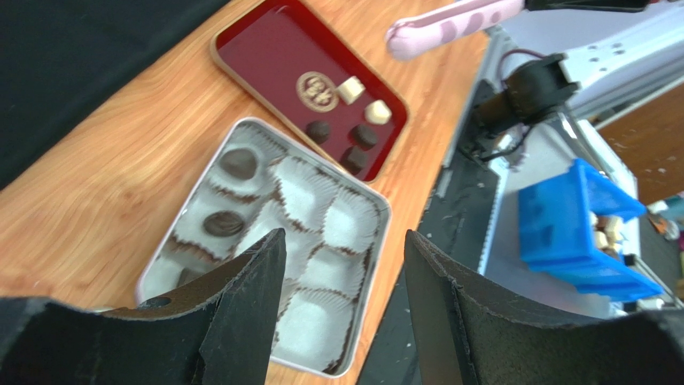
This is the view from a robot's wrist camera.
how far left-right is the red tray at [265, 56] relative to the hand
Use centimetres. 9.9 cm left
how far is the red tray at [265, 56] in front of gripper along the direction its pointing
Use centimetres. 30.8 cm
